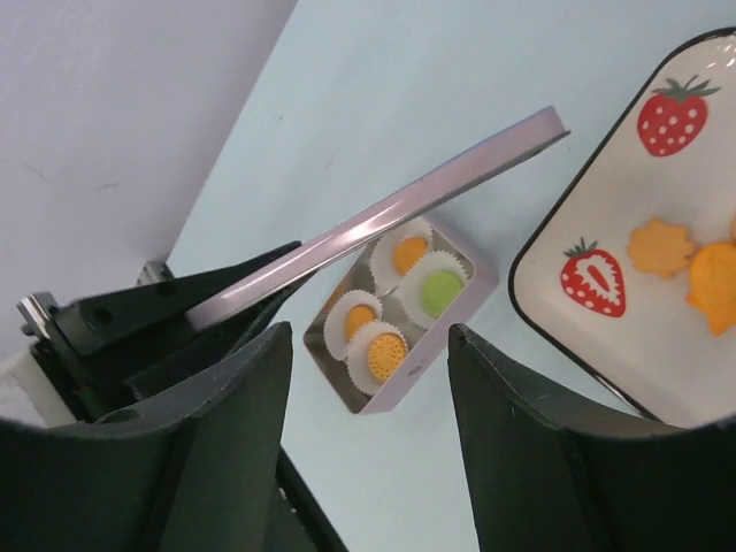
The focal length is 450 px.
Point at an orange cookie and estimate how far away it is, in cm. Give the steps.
Pixel: (386, 350)
Edges: (370, 371), (399, 337)
Size in the image = √((399 - 370)² + (371 - 337)²) = 45 px
True size ≈ 4.9 cm
Depth = focal length × true size / size in the image = 450 × 4.9 / 45 = 49.0 cm
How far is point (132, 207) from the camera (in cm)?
75.8
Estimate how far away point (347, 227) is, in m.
0.185
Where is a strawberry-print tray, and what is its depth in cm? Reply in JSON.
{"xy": [627, 322], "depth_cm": 34.5}
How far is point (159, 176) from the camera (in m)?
0.755
